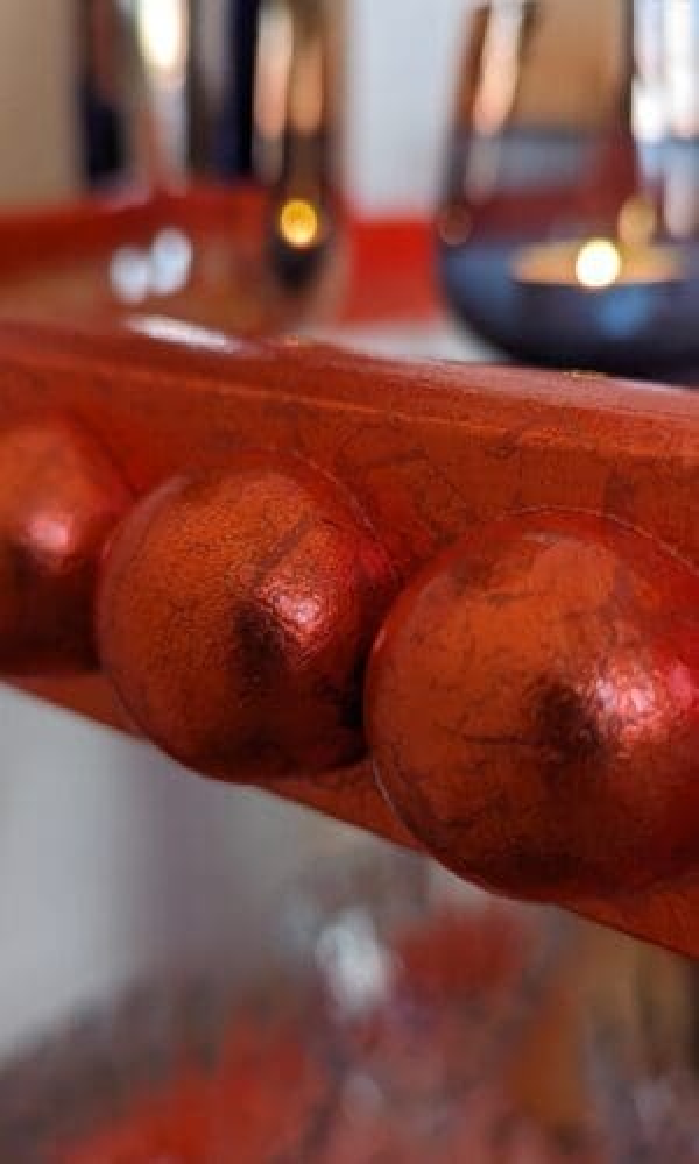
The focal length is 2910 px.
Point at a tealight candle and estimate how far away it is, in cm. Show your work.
Pixel: (597, 264)
Opposite edges: (513, 264), (681, 264)
Size in the image = 681 - 513 = 168 px
Actual size ≈ 3.6 cm
Distance from the camera = focal length * actual size / size in the image = 2910 * 3.6 / 168 = 62.4 cm
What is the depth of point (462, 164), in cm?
66.4
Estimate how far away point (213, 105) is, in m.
0.723
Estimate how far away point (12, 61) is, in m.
0.763
